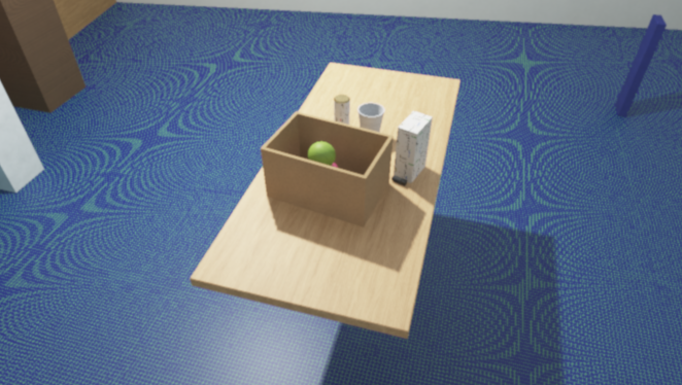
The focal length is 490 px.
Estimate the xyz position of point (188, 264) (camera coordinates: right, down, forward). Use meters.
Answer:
(-0.675, 0.315, 2.179)

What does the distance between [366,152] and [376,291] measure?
0.427 meters

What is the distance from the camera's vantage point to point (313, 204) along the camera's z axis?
53.04 inches

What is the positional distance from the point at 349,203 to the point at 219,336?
0.952m

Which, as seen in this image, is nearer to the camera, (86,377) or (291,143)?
(291,143)

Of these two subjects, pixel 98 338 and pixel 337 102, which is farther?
pixel 98 338

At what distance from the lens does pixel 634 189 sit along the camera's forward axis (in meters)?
2.557

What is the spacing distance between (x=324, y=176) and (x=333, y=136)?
20.2 centimetres

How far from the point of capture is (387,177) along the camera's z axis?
1420 mm

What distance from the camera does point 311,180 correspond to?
129.3cm

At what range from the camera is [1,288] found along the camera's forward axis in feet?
6.810

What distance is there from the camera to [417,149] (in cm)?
139.1

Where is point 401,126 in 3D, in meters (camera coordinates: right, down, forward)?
(0.167, -0.185, 1.364)

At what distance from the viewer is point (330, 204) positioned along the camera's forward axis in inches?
51.93

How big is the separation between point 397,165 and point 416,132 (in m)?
0.139

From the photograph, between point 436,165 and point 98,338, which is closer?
point 436,165

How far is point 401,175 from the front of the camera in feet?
4.783
